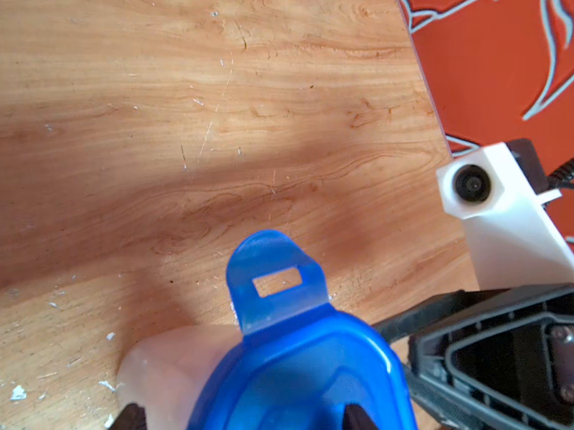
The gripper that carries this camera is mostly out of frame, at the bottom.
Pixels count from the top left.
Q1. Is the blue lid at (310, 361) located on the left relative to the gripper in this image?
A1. no

